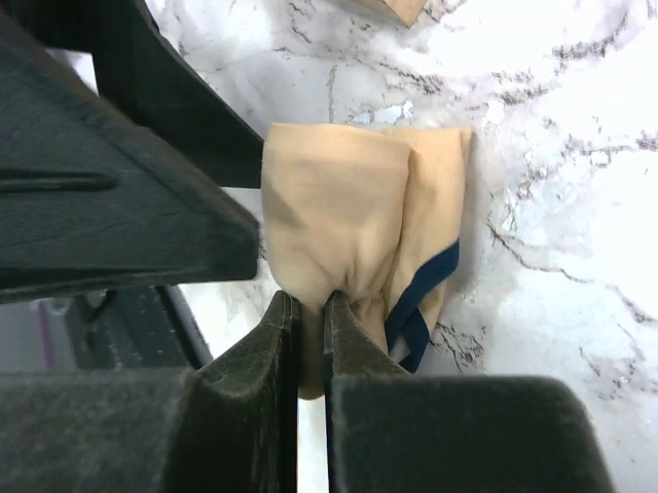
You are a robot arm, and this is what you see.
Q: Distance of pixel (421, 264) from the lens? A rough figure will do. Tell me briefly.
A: Pixel (421, 264) sits 13 cm from the camera.
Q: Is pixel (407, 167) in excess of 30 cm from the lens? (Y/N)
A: N
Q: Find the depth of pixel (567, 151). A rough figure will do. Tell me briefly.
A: From the lens, pixel (567, 151) is about 12 cm away.
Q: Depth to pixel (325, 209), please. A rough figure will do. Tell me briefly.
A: Measured from the camera, pixel (325, 209) is 13 cm away.
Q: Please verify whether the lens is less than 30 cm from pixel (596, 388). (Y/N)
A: Y
